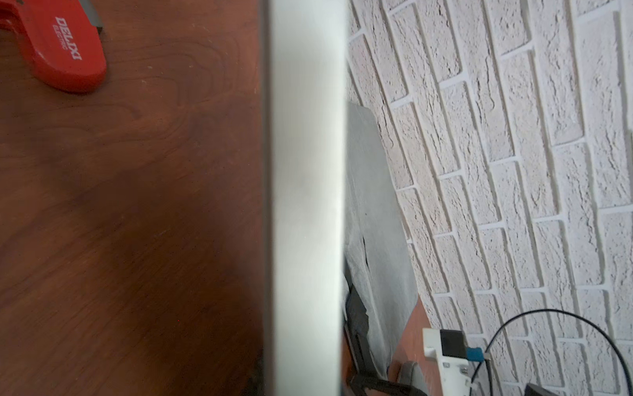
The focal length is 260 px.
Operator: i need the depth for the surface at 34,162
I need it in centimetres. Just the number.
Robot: 13.3
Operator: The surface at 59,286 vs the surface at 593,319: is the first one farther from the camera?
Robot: no
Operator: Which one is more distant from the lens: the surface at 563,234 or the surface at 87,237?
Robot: surface at 563,234
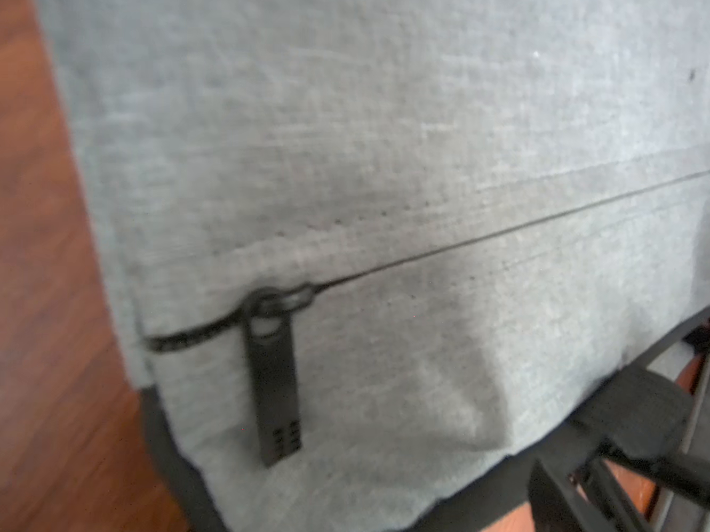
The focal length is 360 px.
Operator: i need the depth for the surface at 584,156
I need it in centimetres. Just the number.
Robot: 9.9
